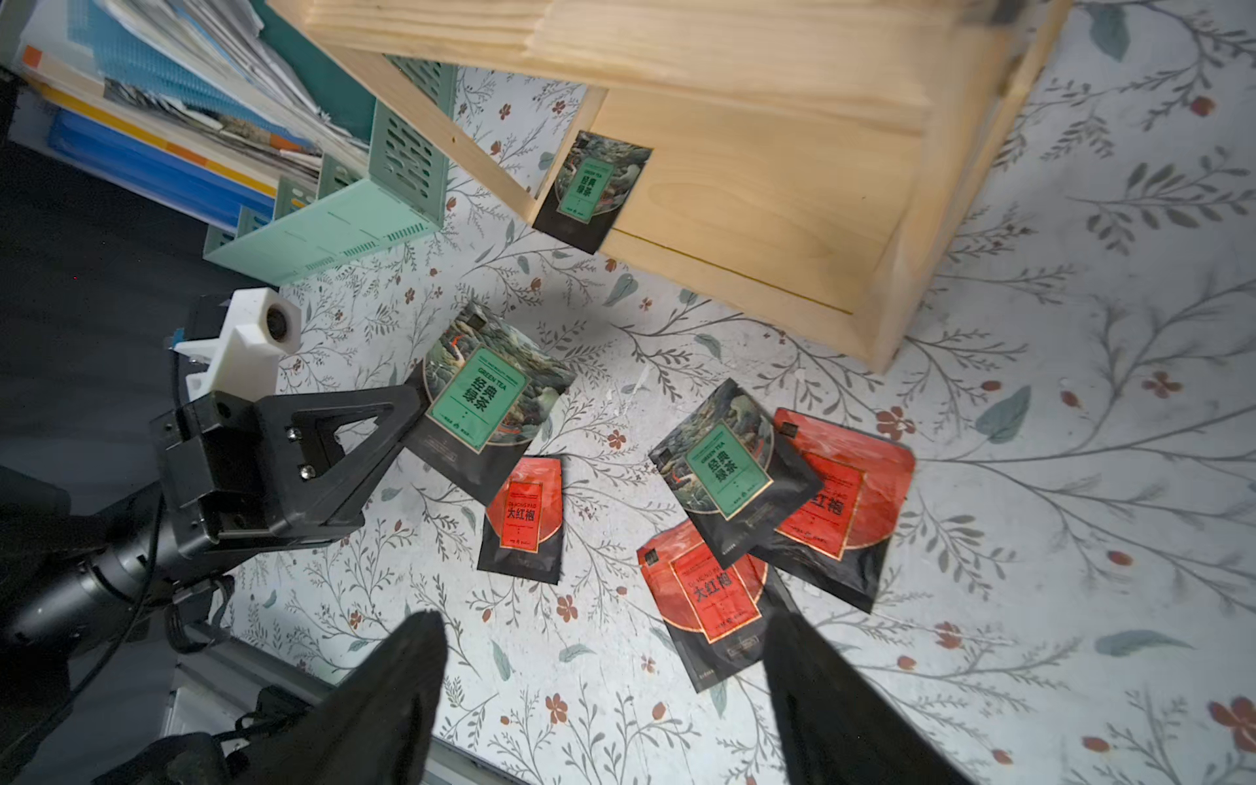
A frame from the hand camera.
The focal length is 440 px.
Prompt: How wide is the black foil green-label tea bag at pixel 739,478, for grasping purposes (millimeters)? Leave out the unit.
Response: 76

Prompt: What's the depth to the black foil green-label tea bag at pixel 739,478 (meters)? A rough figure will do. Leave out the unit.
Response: 0.28

